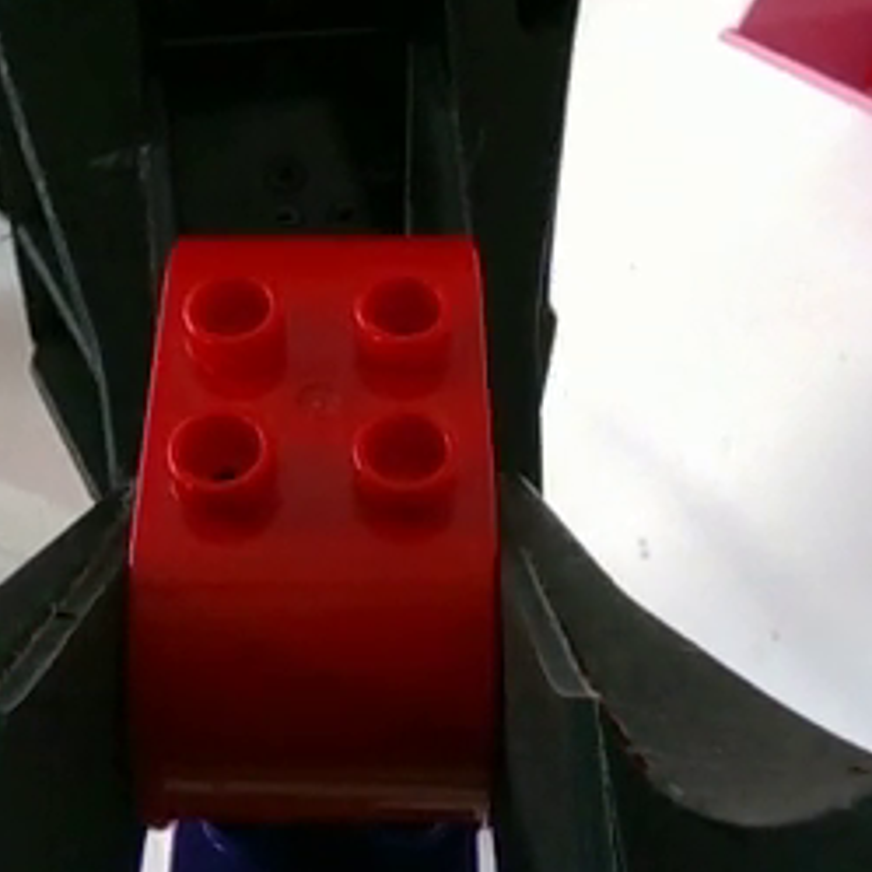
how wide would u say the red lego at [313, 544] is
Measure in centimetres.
3.0
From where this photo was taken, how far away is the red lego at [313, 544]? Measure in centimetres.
11.5
